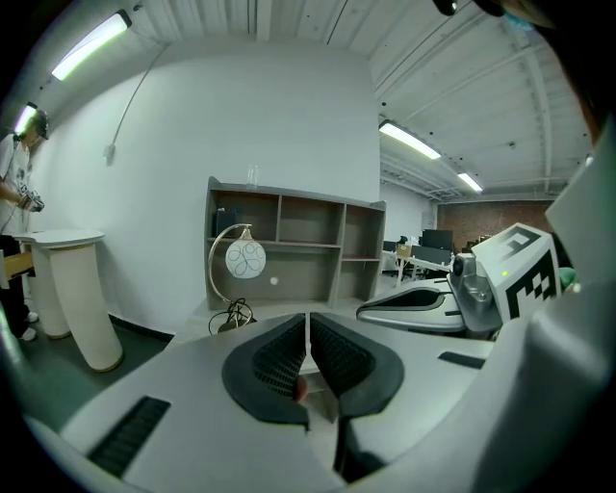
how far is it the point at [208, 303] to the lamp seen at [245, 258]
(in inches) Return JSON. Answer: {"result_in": 15.1}
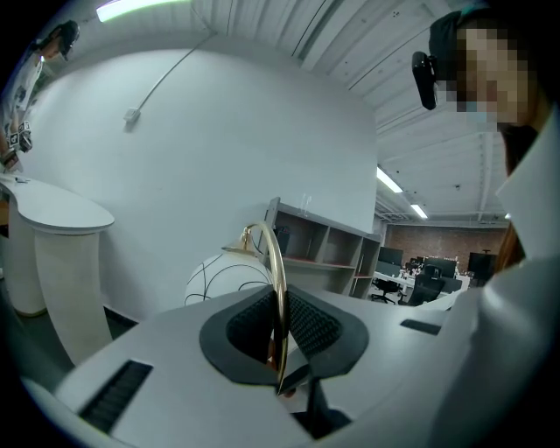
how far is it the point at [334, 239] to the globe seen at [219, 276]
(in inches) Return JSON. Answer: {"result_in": 33.2}
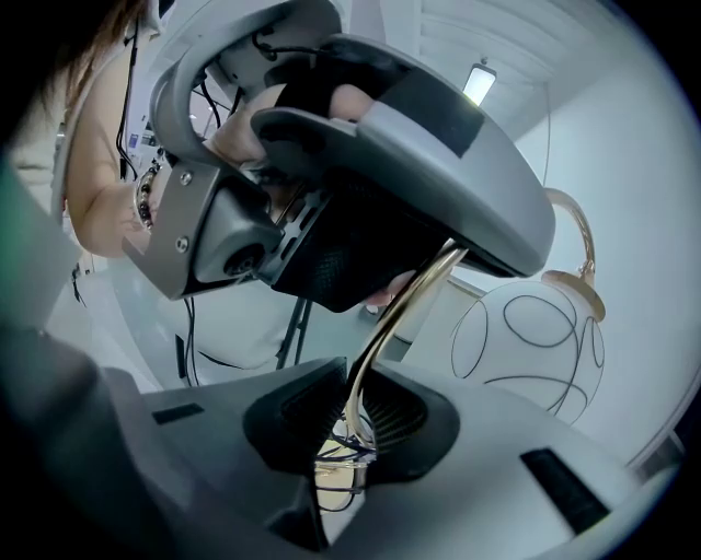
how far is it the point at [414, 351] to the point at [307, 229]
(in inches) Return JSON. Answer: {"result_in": 35.2}
